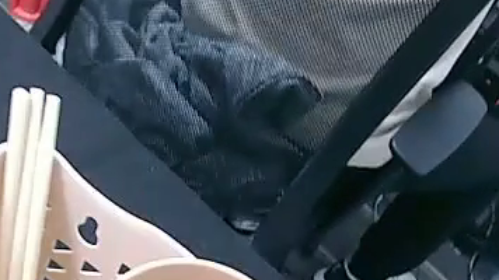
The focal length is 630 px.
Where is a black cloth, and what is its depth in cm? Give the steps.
Location: (208, 104)
Opposite edges: (79, 12), (297, 170)
Apparent span = √((297 − 79)² + (170 − 12)²) = 269 px
Physical span ≈ 33.3 cm
Distance = focal length × physical span ÷ apparent span = 630 × 33.3 ÷ 269 = 78.0 cm
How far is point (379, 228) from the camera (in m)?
1.17
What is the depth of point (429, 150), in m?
0.78
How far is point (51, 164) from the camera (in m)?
0.24
